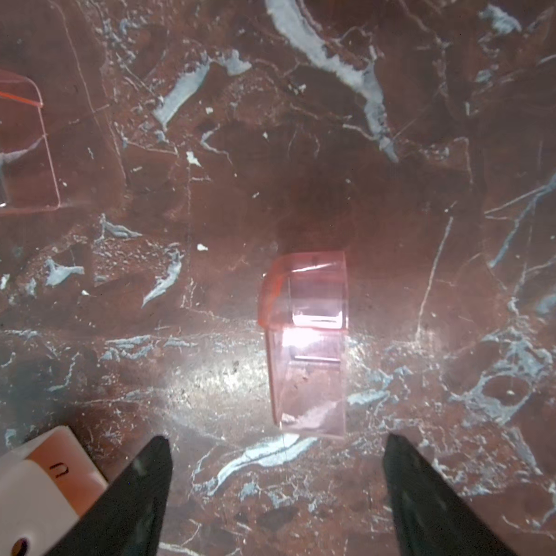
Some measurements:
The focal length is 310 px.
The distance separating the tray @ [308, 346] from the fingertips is 7.4 cm.
